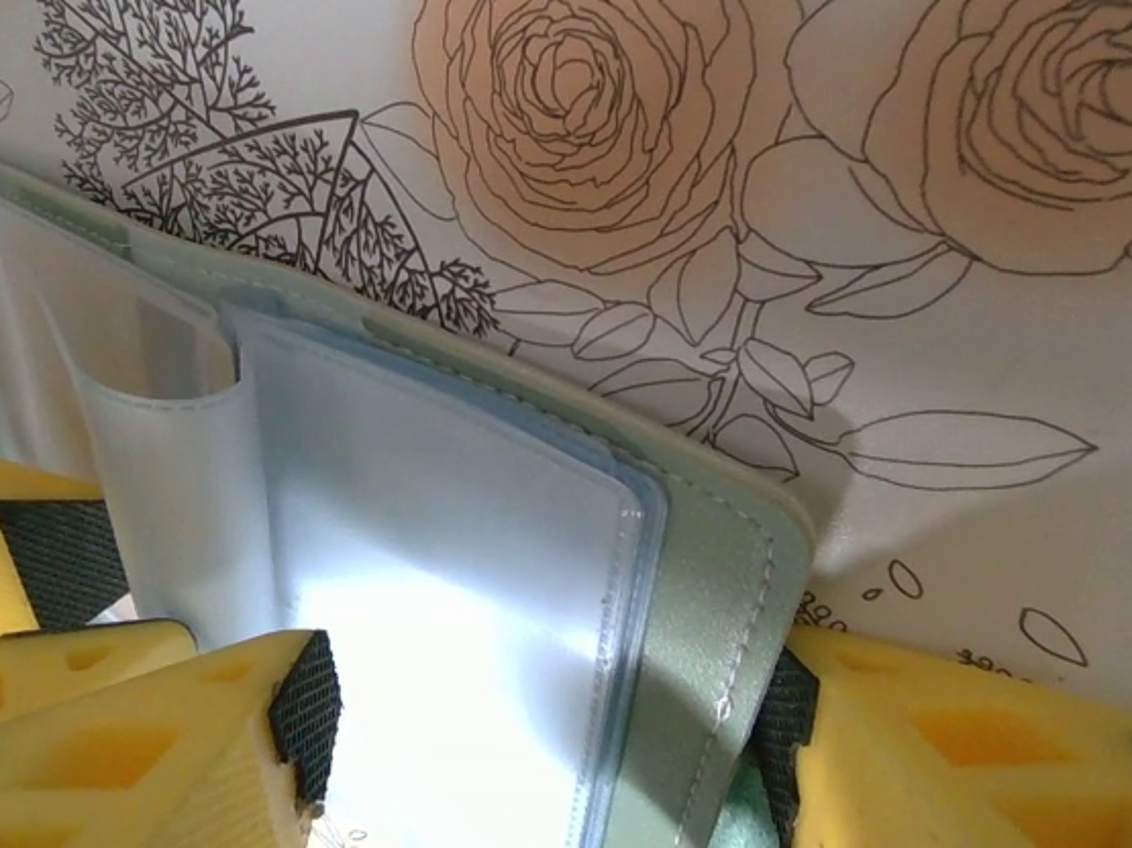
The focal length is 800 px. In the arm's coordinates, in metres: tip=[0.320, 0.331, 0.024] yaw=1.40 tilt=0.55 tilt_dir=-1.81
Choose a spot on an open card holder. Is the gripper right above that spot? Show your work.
Open card holder: pixel (694, 565)
Going straight down, the gripper lands at: (568, 633)
Error right in the picture ≈ 0.015 m
Error up in the picture ≈ 0.016 m
Picture right, in the arm's axes = (cos(yaw), sin(yaw)) = (cos(1.40), sin(1.40)) = (0.170, 0.985)
Picture up, in the arm's axes = (-sin(yaw), cos(yaw)) = (-0.985, 0.170)
Move = error right · picture right + error up · picture up = 0.015 · (0.170, 0.985) + 0.016 · (-0.985, 0.170) = (-0.013, 0.017) m
New position = tip + move = (0.320, 0.331) + (-0.013, 0.017) = (0.307, 0.348) m
Length of the move = √((-0.013)² + 0.017²) = 0.021 m
Lined up (within 0.02 m)? 0.021 ≥ 0.02, so no
